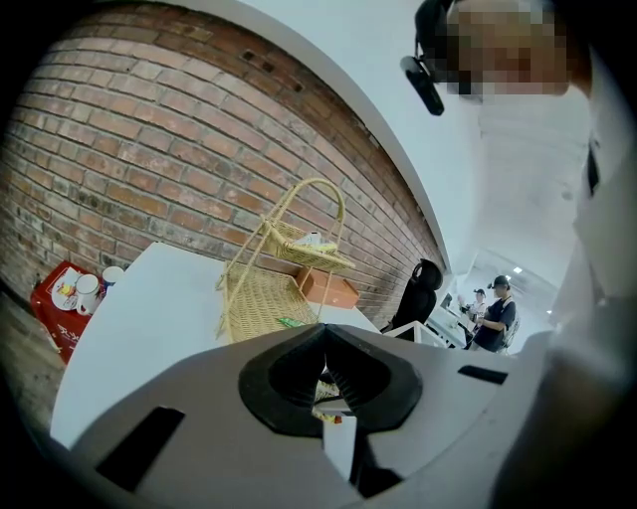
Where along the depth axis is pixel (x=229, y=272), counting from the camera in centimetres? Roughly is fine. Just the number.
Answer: 36
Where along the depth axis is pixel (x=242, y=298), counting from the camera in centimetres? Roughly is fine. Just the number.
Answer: 33
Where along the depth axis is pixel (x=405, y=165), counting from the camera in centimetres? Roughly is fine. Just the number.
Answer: 55
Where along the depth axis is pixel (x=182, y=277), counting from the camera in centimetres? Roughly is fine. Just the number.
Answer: 29
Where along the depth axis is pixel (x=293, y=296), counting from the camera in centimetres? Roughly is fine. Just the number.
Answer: 44
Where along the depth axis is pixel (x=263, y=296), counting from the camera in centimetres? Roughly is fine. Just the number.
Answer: 38
